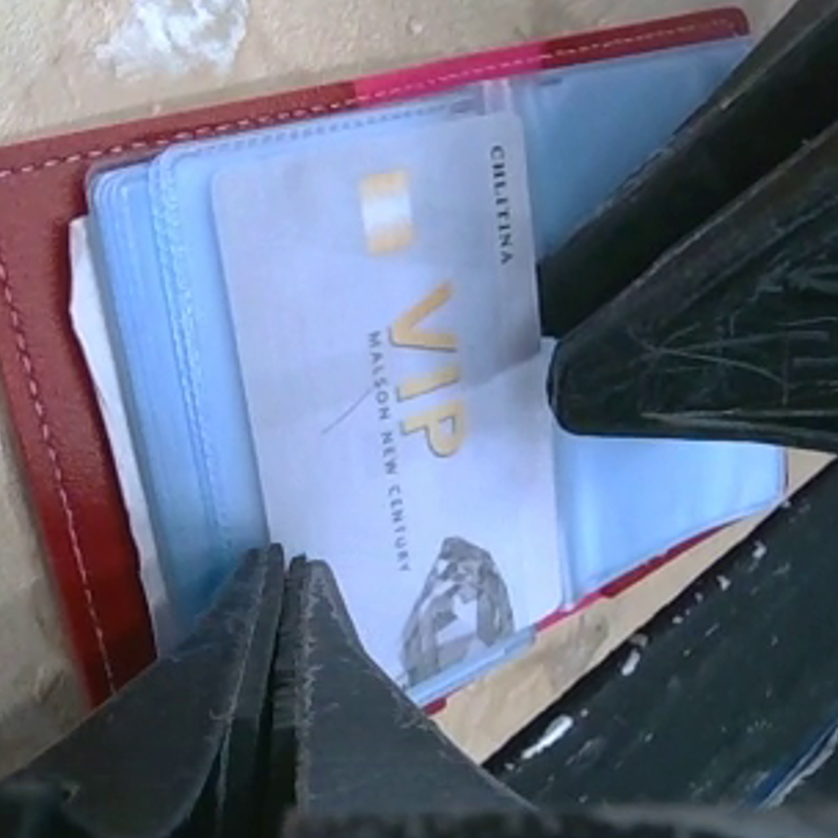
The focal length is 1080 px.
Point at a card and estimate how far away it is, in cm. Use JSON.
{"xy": [376, 254], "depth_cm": 15.4}
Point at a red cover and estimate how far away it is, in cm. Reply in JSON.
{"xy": [15, 194], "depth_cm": 12.9}
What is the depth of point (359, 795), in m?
0.073
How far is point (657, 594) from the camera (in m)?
0.226
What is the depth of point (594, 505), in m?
0.188
